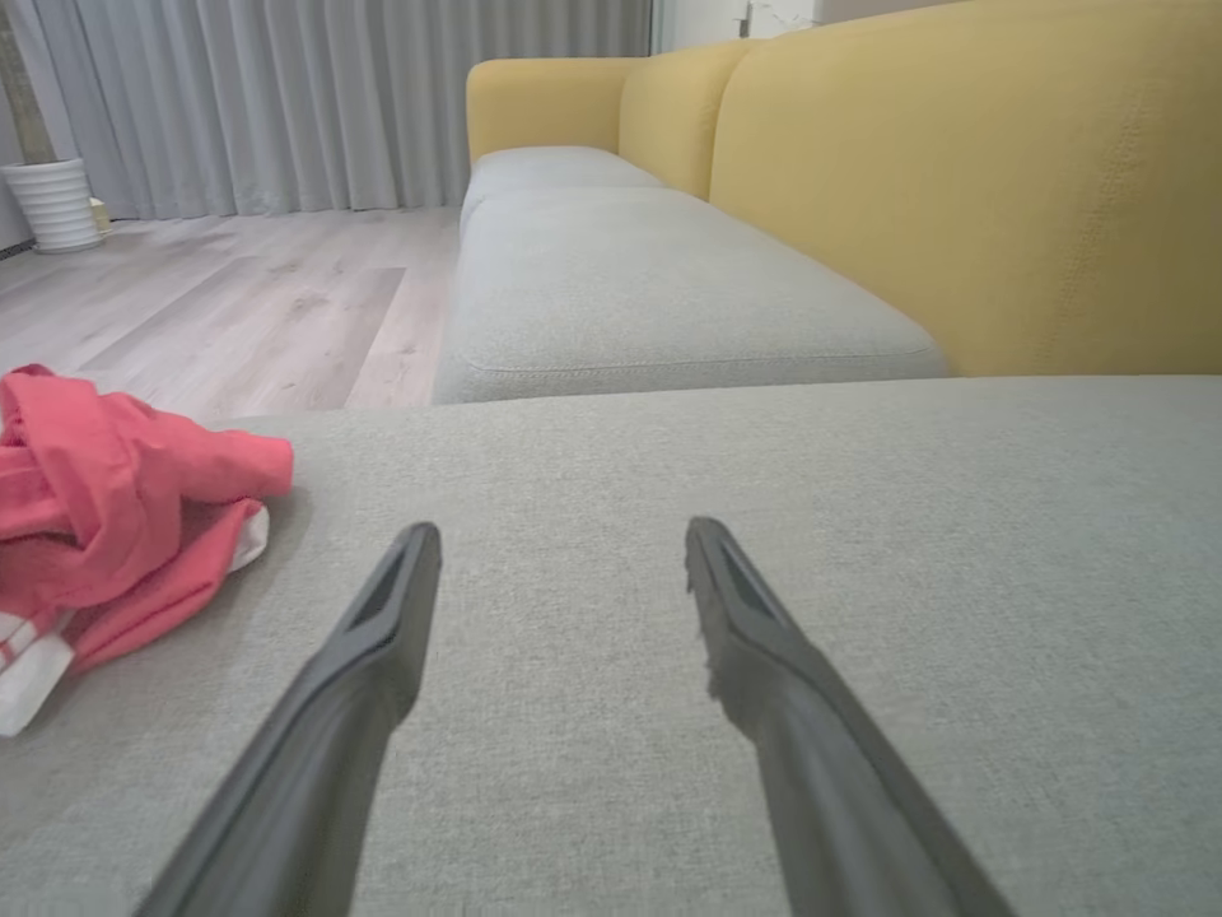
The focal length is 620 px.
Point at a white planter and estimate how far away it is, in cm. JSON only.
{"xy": [46, 186], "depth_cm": 263.8}
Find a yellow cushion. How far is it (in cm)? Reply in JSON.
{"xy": [1064, 167], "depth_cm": 57.3}
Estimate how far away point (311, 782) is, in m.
0.063
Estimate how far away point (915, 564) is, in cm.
28.6
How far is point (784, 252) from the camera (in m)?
0.935
